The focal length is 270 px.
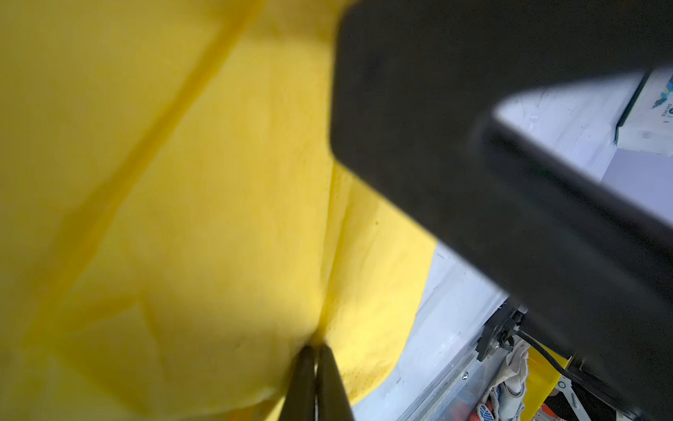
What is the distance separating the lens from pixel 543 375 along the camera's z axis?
0.609 m

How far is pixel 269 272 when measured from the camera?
0.068 m

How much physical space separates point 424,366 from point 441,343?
0.021 m

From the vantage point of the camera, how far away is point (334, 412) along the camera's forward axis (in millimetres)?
65

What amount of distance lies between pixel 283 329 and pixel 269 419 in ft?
0.116

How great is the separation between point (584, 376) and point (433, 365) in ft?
0.704

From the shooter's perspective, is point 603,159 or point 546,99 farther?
point 603,159

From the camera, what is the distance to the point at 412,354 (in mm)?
179

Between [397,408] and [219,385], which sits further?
[397,408]

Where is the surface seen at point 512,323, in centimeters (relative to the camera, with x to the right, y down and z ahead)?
(21.5, 13.0, 34.3)

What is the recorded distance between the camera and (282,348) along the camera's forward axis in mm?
81

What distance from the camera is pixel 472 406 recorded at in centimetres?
54.5

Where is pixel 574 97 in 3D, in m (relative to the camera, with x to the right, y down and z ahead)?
(0.159, -0.071, 0.191)

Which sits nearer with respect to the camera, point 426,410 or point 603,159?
point 426,410

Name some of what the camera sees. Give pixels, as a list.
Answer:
- napkin [192, 223]

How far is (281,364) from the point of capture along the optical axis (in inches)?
3.29

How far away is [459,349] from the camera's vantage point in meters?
0.271

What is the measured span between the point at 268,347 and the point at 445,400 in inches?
12.98
